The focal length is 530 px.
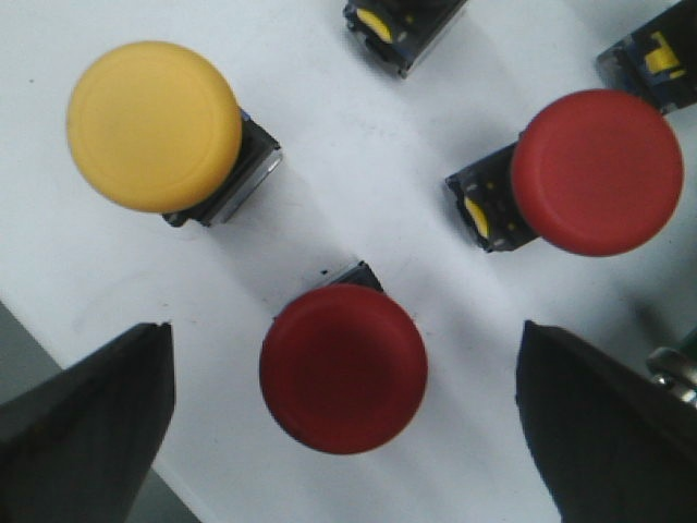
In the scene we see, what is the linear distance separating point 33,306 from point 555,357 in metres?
0.18

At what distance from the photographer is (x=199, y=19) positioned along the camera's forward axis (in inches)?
7.58

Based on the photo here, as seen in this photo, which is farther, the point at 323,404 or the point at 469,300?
the point at 469,300

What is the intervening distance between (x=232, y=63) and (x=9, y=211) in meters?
0.10

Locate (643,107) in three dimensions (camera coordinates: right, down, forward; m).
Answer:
(0.066, -0.029, 0.121)

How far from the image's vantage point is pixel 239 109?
123mm

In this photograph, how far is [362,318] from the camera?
120 millimetres

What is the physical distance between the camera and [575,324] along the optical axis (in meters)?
0.20

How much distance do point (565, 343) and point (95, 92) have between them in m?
0.11

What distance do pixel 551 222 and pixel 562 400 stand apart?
4.4 cm

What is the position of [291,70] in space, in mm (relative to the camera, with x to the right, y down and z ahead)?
(-21, -60, 194)

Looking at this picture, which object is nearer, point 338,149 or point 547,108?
point 547,108

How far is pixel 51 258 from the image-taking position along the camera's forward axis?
191 millimetres

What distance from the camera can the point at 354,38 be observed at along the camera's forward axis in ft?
0.64

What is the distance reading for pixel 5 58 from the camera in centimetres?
19.1

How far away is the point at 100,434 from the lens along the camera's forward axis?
0.08 m

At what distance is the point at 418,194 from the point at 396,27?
0.06 m

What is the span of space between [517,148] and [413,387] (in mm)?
60

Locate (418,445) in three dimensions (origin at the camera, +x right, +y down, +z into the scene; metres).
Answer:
(0.025, 0.075, 0.195)

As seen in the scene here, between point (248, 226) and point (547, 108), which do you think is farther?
point (248, 226)

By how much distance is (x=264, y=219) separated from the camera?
0.635 feet
